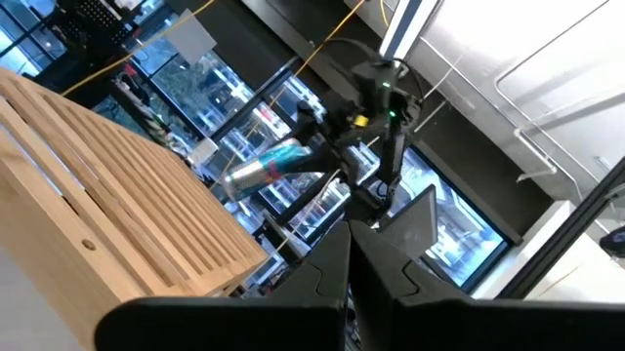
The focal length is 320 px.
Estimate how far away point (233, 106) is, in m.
3.54
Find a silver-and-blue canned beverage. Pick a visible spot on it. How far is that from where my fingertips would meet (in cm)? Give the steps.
Where the fingertips would meet: pixel (344, 234), depth ≈ 11.0 cm
Silver-and-blue canned beverage: pixel (261, 171), depth ≈ 50.2 cm
Ahead = object depth - fingertip depth = 50.2 - 11.0 = 39.2 cm
Right of the fingertips ≈ -9.6 cm
Down from the fingertips ≈ -3.2 cm
Distance = √(ahead² + right² + down²) = √(39.2² + (-9.6)² + (-3.2)²) = 40.5 cm
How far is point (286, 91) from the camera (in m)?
3.56
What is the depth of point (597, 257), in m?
3.52
